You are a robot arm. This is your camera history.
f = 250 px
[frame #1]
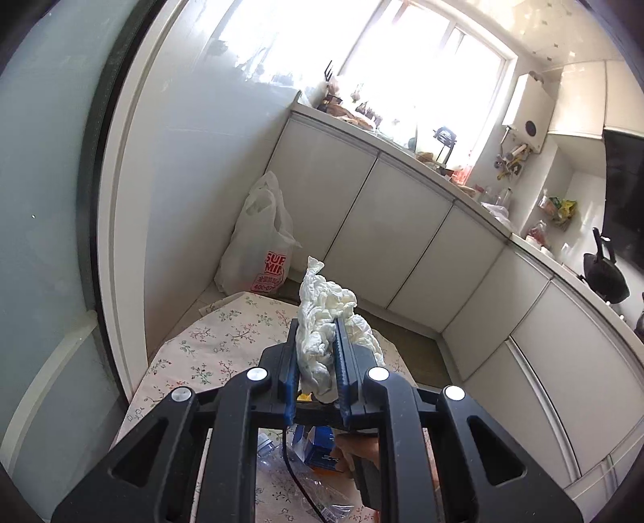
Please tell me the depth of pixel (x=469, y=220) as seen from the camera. 99.5 cm
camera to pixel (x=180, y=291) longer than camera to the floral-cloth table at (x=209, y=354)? yes
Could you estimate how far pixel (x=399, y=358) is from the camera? 64.6 cm
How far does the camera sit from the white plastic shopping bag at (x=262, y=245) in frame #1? 90.0 cm
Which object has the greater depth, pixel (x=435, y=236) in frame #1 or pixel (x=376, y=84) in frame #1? pixel (x=376, y=84) in frame #1
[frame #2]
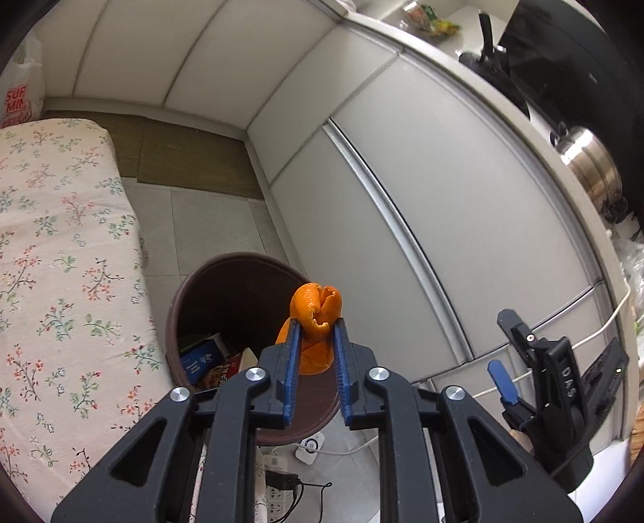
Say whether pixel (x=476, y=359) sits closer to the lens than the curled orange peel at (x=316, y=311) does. no
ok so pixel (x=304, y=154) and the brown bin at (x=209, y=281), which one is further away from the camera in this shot pixel (x=304, y=154)
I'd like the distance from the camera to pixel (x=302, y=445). 47.5 cm
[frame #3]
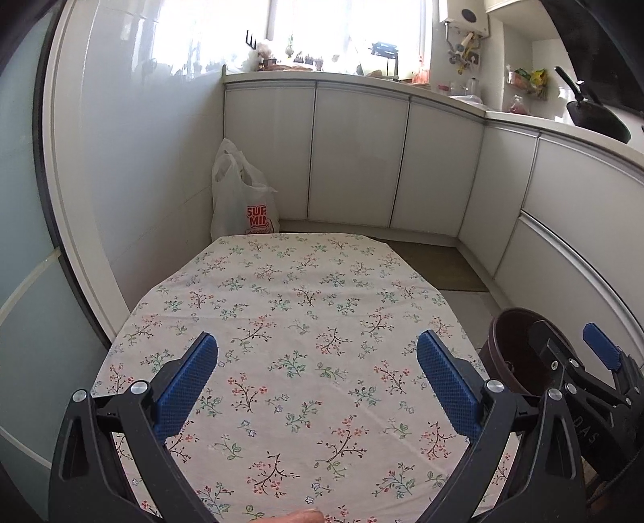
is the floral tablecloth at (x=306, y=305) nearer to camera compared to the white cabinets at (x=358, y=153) yes
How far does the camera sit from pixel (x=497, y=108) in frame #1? 114.7 cm
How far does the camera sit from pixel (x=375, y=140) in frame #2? 55.1 cm
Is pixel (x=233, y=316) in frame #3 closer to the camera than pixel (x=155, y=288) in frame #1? yes
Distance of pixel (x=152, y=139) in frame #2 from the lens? 66.9 cm
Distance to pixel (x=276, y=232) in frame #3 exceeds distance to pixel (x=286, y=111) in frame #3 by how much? 19.9 cm
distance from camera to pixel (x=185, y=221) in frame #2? 63.6 cm
